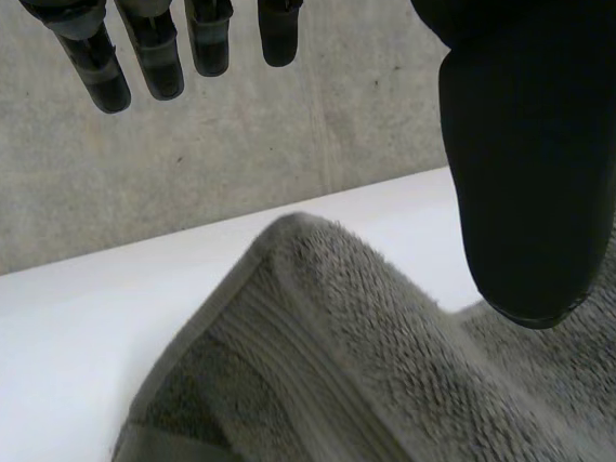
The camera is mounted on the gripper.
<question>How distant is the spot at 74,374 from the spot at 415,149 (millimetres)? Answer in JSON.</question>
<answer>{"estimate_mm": 564}</answer>
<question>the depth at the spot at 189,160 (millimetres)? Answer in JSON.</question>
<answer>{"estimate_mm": 587}</answer>
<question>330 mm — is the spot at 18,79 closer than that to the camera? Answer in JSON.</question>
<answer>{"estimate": false}</answer>
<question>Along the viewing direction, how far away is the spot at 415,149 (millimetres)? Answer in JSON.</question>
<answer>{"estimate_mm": 687}</answer>
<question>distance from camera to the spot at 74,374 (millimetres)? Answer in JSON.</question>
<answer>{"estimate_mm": 309}</answer>
